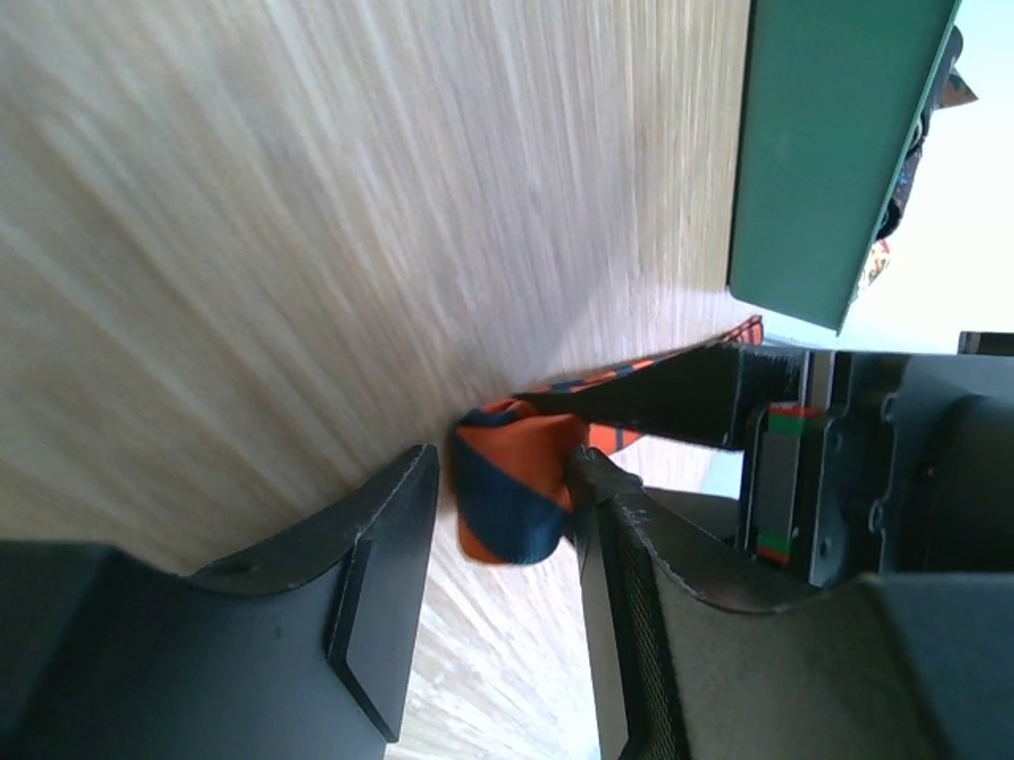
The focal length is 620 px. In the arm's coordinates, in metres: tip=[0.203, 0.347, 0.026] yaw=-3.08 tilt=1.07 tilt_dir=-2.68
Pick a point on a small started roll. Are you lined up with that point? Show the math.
Small started roll: at (507, 493)
Spot straight below the gripper: (497, 454)
Error right in the image ≈ -0.002 m
Error up in the image ≈ -0.008 m
Image right, in the arm's axes = (cos(yaw), sin(yaw)) = (cos(-3.08), sin(-3.08)) = (-0.998, -0.062)
Image up, in the arm's axes = (-sin(yaw), cos(yaw)) = (0.062, -0.998)
Move = error right × image right + error up × image up = -0.002 × (-0.998, -0.062) + (-0.008) × (0.062, -0.998) = (0.002, 0.008) m
Goal = tip + move = (0.203, 0.347) + (0.002, 0.008) = (0.205, 0.355) m
Distance to move = √(0.002² + 0.008²) = 0.008 m
Lined up (within 0.02 m)? 0.008 < 0.02, so yes
